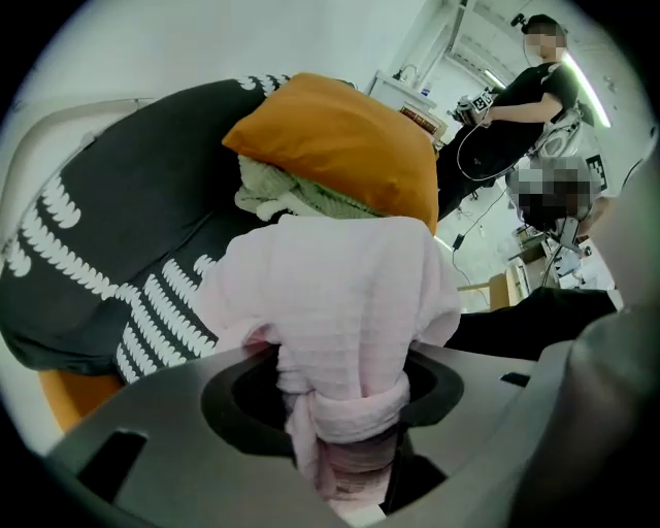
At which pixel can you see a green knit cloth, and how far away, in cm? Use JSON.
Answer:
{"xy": [277, 190], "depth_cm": 35.0}

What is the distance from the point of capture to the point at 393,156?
0.273 metres

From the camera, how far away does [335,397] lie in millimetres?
74

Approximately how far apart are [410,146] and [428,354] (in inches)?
16.07

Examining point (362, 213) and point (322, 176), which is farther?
point (362, 213)

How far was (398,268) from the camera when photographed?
0.084 meters

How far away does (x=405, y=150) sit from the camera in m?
0.280

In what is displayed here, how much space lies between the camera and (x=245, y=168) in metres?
0.303

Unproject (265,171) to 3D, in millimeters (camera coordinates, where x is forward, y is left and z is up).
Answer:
(310, 150, 210)

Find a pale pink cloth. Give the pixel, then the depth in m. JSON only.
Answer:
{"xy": [339, 300], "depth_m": 0.077}

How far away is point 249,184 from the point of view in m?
0.309

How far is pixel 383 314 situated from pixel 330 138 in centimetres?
32.2

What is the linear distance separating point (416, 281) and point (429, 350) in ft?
0.136

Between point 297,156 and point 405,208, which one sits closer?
point 297,156

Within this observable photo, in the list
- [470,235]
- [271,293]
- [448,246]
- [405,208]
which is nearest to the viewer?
[271,293]

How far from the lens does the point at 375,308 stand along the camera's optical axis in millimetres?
78

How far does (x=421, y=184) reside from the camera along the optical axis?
0.976ft

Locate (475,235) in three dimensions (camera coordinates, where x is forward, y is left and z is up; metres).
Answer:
(1.622, -1.931, 0.374)

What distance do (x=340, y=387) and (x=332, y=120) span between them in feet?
1.271
